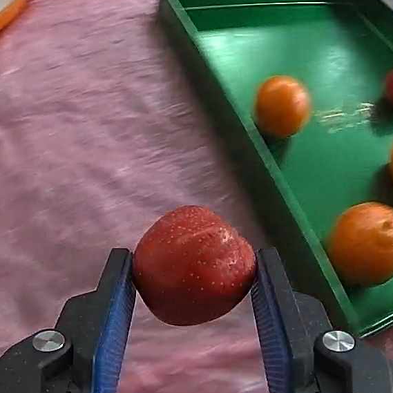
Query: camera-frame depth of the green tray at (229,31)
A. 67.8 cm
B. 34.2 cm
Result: B.
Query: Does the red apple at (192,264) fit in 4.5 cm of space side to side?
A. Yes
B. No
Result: A.
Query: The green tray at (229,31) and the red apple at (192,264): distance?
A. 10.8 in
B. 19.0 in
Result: A.
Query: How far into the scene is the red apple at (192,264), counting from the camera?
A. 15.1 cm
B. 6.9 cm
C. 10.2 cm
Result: C.
